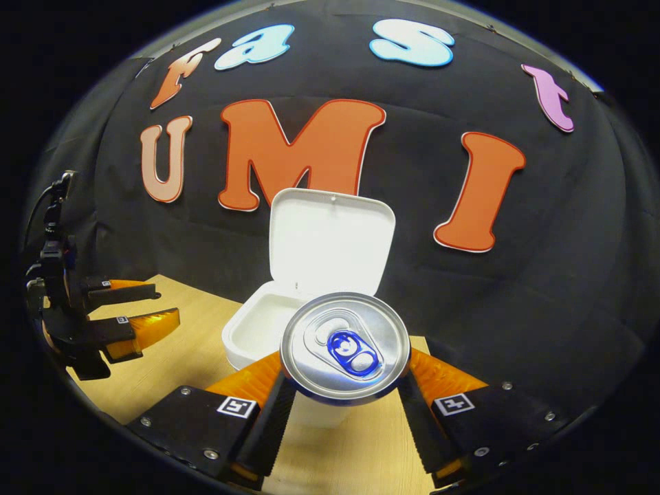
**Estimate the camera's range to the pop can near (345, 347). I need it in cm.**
10 cm

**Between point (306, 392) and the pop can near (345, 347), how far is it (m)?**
0.03 m

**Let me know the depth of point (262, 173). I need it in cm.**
43 cm

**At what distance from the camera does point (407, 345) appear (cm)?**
10 cm

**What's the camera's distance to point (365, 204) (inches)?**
12 in

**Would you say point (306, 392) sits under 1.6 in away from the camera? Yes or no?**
No

